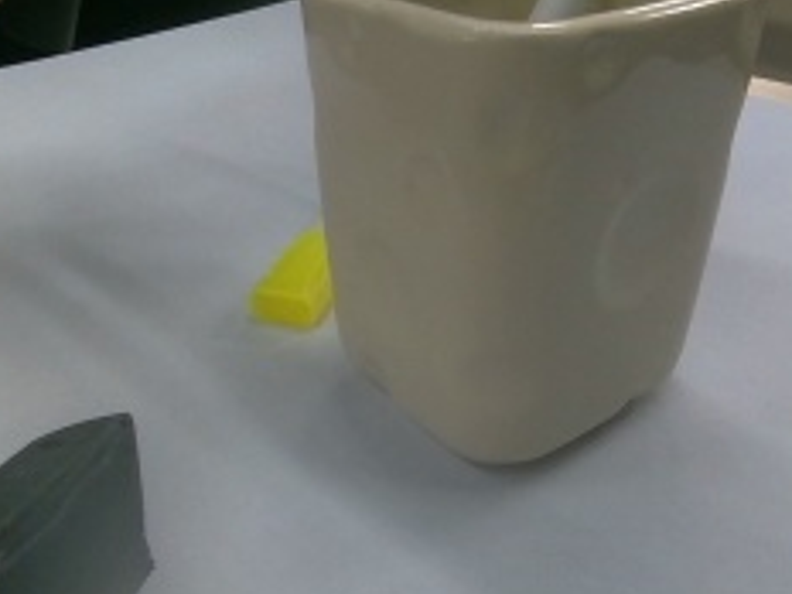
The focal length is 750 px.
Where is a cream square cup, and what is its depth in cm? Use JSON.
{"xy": [524, 138], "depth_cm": 13.2}
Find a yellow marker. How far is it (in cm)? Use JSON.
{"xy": [291, 291], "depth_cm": 24.2}
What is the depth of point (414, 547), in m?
0.175
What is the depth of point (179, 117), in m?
0.414
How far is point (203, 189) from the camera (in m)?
0.337
